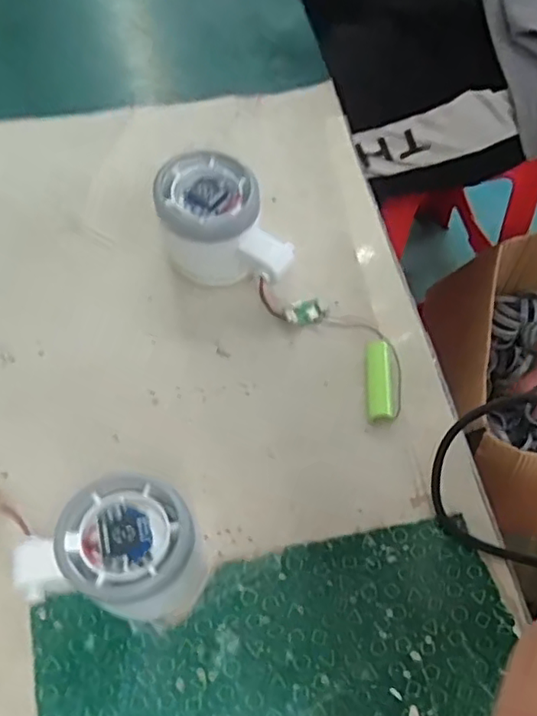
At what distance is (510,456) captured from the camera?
82.7 centimetres

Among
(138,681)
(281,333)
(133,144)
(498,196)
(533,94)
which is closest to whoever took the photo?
(138,681)

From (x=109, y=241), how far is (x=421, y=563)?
282 millimetres

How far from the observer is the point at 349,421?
0.355 meters

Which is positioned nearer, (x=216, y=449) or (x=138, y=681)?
(x=138, y=681)

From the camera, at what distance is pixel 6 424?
0.357m

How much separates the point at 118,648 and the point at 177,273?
0.228 m

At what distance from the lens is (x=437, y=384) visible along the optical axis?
0.362 metres

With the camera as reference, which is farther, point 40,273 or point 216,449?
point 40,273

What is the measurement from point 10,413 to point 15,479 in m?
0.041

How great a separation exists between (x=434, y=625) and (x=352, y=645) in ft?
0.145

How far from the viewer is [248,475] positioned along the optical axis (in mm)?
337

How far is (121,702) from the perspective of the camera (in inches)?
10.73

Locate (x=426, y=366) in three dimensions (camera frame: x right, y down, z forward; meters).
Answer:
(0.097, 0.008, 0.370)

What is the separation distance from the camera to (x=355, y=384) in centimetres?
36.8

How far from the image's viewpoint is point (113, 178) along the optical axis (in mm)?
459

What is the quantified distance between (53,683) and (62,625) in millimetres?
28

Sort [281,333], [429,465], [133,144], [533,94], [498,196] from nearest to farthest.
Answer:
[429,465], [281,333], [133,144], [533,94], [498,196]

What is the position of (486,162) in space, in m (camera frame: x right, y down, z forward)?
(0.291, -0.242, 0.847)

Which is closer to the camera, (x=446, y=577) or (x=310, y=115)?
(x=446, y=577)

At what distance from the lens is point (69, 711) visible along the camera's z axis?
0.888 ft

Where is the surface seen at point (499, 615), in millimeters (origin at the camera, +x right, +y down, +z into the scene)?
(121, 134, 286)

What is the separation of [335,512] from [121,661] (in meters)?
0.132
